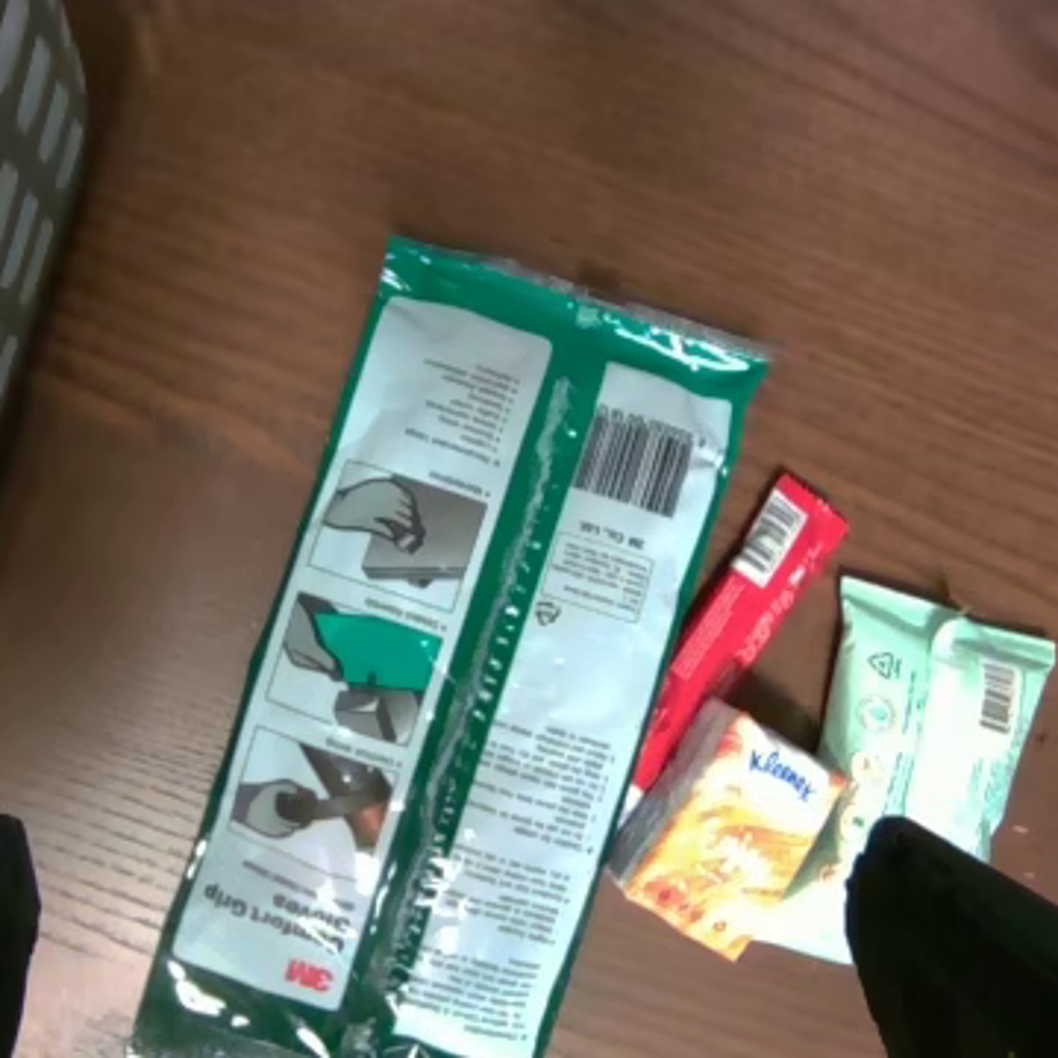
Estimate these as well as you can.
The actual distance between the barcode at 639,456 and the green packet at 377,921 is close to 18 cm.
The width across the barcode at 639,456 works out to 4 cm.
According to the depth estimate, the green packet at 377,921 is 32 cm from the camera.
